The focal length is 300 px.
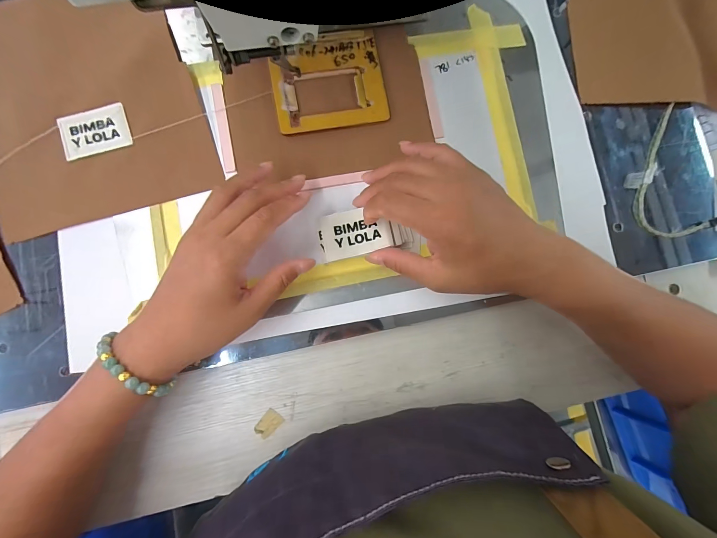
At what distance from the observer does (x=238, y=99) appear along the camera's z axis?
289mm

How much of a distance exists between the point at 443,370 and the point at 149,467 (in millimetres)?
280

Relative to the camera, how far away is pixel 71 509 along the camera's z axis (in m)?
0.218

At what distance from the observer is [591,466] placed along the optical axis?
165 millimetres

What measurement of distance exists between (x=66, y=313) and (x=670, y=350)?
1.587ft

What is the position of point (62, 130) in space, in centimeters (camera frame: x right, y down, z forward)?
(-26.4, -12.4, 27.2)

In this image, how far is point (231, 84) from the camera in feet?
0.951

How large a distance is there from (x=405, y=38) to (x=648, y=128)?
0.890 ft

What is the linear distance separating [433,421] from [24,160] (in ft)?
1.329

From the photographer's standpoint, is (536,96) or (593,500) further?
(536,96)

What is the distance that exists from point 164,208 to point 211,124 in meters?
0.089

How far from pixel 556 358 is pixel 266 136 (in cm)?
36.0

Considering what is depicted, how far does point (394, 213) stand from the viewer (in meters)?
0.212

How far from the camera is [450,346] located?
11.94 inches

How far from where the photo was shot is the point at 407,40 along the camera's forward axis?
1.012 feet

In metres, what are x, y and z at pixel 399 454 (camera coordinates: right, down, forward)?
(0.025, 0.114, 0.187)

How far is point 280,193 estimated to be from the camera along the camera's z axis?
0.782 ft

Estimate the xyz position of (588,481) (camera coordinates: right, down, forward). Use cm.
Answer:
(11.9, 11.0, 15.7)

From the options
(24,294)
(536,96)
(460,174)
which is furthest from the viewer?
(536,96)

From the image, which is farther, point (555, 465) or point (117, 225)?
point (117, 225)

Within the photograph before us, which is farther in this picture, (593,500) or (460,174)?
(460,174)

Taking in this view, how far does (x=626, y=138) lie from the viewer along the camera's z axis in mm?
315

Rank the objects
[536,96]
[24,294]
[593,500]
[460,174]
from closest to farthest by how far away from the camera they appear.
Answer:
[593,500] < [460,174] < [24,294] < [536,96]
